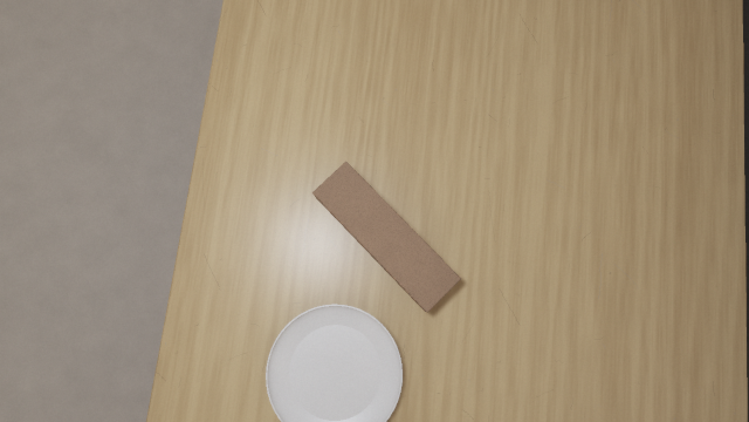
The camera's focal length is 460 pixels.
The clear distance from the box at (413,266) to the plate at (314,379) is 41 mm.
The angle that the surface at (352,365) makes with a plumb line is 90°.
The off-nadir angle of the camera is 9°.
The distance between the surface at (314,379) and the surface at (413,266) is 156 mm.
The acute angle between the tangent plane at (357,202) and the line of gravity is 90°.
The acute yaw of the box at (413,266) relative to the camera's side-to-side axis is 46°.
